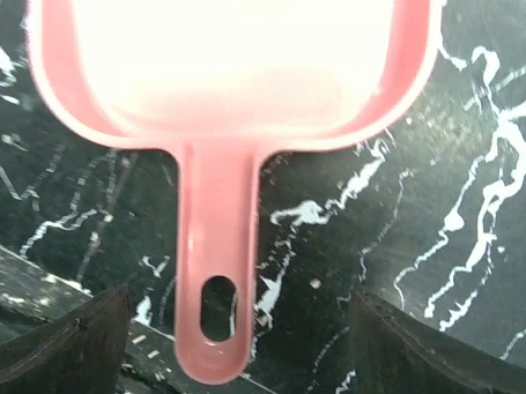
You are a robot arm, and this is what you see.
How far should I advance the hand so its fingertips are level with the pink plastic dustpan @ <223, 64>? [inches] Approximately 3.4 inches.
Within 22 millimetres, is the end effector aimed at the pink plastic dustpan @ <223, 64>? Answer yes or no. no
